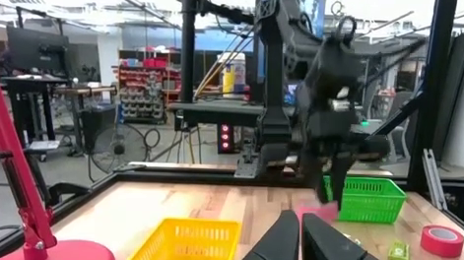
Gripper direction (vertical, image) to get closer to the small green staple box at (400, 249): down.
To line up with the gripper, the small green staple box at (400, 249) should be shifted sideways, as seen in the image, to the left.
